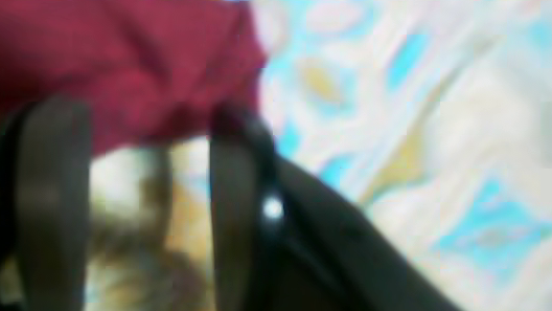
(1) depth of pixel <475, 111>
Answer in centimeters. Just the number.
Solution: 17.5
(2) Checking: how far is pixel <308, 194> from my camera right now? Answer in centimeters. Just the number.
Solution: 8.9
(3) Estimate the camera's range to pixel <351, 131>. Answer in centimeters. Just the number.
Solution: 16.3
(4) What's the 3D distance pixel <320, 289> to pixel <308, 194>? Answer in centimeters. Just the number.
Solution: 1.7
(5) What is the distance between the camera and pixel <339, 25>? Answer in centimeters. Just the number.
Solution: 15.9
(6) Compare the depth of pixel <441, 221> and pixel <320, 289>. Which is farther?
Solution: pixel <441, 221>
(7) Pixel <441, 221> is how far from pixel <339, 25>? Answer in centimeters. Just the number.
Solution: 6.1
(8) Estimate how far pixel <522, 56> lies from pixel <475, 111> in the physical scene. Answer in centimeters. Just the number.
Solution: 2.0
